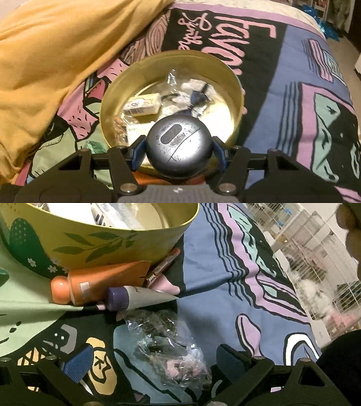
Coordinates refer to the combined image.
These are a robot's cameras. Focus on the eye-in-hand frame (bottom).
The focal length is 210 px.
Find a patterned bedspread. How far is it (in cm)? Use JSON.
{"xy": [228, 253], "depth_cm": 36.1}
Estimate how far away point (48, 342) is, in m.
0.166
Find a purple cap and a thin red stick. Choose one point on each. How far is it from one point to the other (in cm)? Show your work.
Purple cap: pixel (118, 298), depth ≈ 19.0 cm
Thin red stick: pixel (165, 264), depth ≈ 25.3 cm
Difference across the image ≈ 6.1 cm
Depth difference = 25.3 - 19.0 = 6.3 cm
Distance = sqrt(difference across the image^2 + depth difference^2) = sqrt(6.1^2 + 6.3^2) = 8.8 cm
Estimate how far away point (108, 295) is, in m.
0.192
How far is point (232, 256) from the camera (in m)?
0.353
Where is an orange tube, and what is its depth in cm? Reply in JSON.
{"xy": [101, 284], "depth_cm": 18.7}
